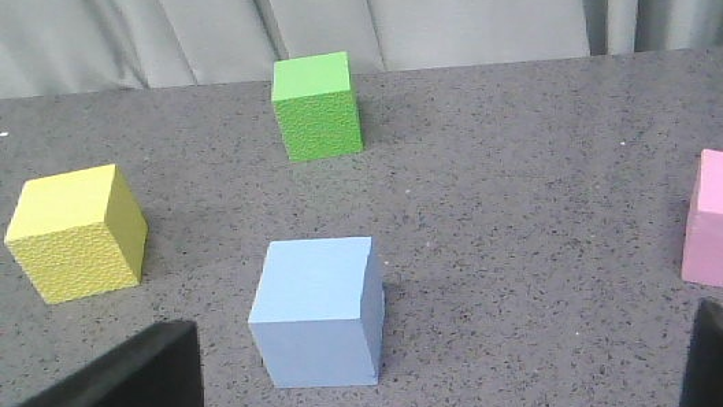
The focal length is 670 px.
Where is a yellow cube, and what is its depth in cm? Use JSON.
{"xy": [77, 228], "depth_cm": 42.1}
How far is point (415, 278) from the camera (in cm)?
44.4
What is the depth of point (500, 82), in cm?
61.8
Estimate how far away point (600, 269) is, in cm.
43.6
